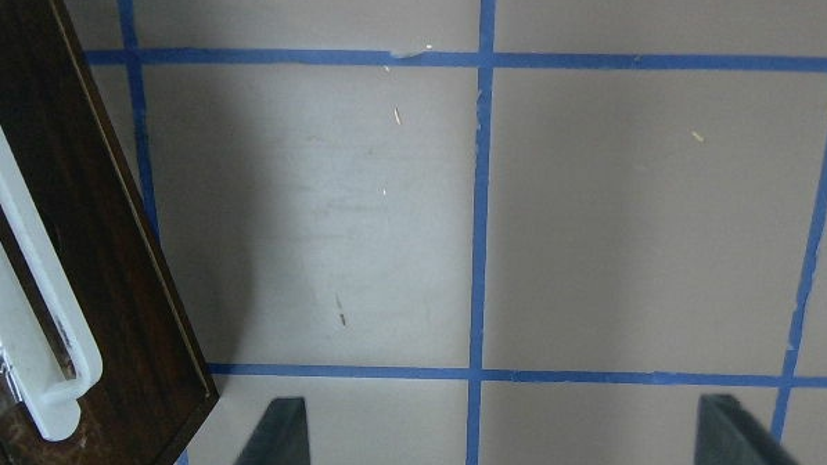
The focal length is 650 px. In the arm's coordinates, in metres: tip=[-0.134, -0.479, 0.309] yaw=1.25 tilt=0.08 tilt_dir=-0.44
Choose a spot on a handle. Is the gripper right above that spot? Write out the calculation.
Handle: pixel (50, 396)
Going straight down, the gripper lands at: (484, 185)
Gap right in the image ≈ -0.220 m
Gap up in the image ≈ -0.072 m
Image right, in the arm's axes = (cos(yaw), sin(yaw)) = (cos(1.25), sin(1.25)) = (0.315, 0.949)
Image up, in the arm's axes = (-sin(yaw), cos(yaw)) = (-0.949, 0.315)
Move = gap right · image right + gap up · image up = -0.220 · (0.315, 0.949) + (-0.072) · (-0.949, 0.315) = (-0.001, -0.231) m
Goal = tip + move = (-0.134, -0.479) + (-0.001, -0.231) = (-0.135, -0.710) m
Distance to move = √((-0.001)² + (-0.231)²) = 0.231 m
Lined up (within 0.02 m)? 0.231 ≥ 0.02, so no
